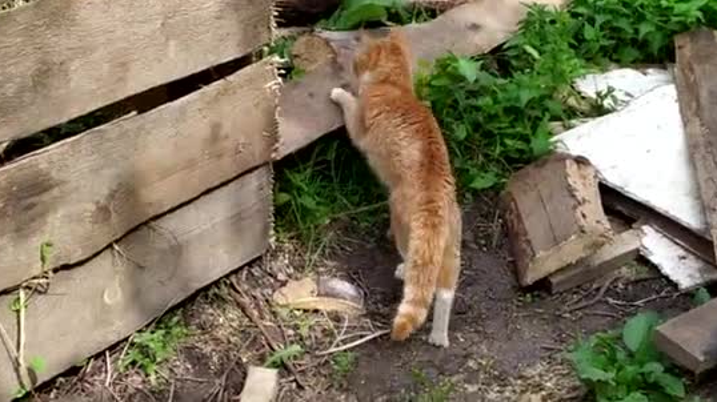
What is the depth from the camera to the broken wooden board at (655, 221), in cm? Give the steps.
Edges: (600, 191), (714, 254)
Physical span across the line of sight ≈ 45.2 cm
Span in pixels = √((714 - 600)² + (254 - 191)²) = 130 px
Focal length ≈ 1260 px
Depth = focal length × physical span / span in pixels = 1260 × 45.2 / 130 = 438.1 cm
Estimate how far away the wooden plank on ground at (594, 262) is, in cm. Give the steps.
Edges: (551, 291), (641, 237)
Physical span across the line of sight ≈ 34.9 cm
Span in pixels = √((641 - 551)² + (291 - 237)²) = 105 px
Depth = focal length × physical span / span in pixels = 1260 × 34.9 / 105 = 418.8 cm
